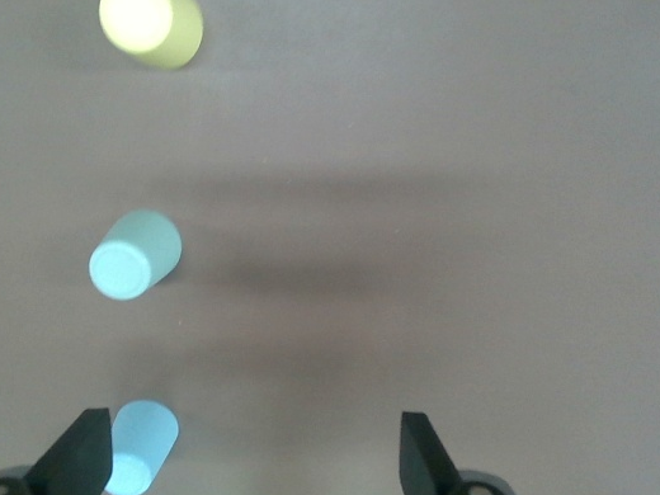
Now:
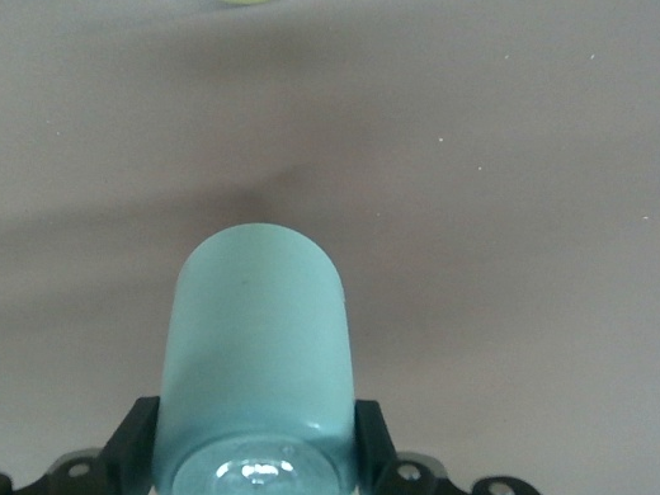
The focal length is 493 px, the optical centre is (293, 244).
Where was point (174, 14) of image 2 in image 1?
[121, 67]
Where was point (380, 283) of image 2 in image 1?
[227, 247]
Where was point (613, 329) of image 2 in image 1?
[387, 311]
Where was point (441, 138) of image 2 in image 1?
[265, 157]
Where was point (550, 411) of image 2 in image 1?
[349, 374]
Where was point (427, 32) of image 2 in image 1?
[256, 96]
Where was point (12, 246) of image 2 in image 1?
[5, 184]
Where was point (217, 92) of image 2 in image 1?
[139, 111]
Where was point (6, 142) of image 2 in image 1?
[18, 121]
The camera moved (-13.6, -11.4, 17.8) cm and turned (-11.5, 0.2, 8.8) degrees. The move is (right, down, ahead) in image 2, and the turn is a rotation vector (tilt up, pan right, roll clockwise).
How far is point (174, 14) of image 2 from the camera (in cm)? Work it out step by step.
Same point in image 1: (121, 67)
Lens distortion: small
Without the rotation = (121, 67) rotated by (11.5, -0.2, -8.8) degrees = (67, -22)
Shift in x = 67 − 174 = -107 px
Pixels from centre = 67 − 293 = -226 px
Depth = (focal length × move right − pixels from centre × move ahead) ÷ shift = (493 × (-13.6) − (-226) × 17.8) ÷ (-107) = (-6704.8 − (-4022.8)) ÷ (-107) = -2682 ÷ (-107) = 25.1 cm
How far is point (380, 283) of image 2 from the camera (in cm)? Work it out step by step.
Same point in image 1: (227, 247)
Lens distortion: small
Without the rotation = (227, 247) rotated by (11.5, -0.2, -8.8) degrees = (218, 158)
Shift in x = 218 − 380 = -162 px
Pixels from centre = 218 − 293 = -75 px
Depth = (focal length × move right − pixels from centre × move ahead) ÷ shift = (493 × (-13.6) − (-75) × 17.8) ÷ (-162) = (-6704.8 − (-1335)) ÷ (-162) = -5369.8 ÷ (-162) = 33.1 cm
